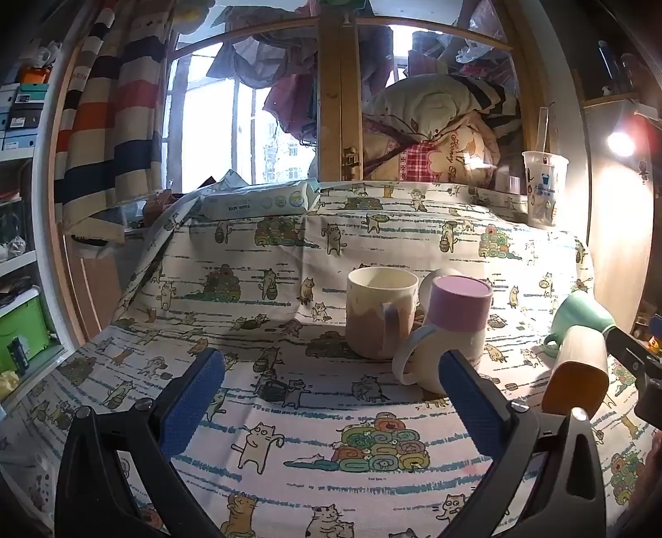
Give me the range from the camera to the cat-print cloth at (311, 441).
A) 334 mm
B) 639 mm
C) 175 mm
C)
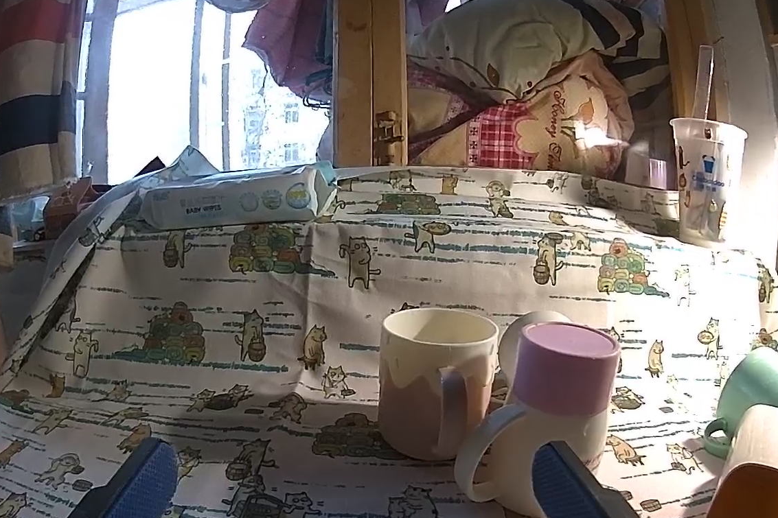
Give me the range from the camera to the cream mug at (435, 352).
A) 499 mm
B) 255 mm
B)
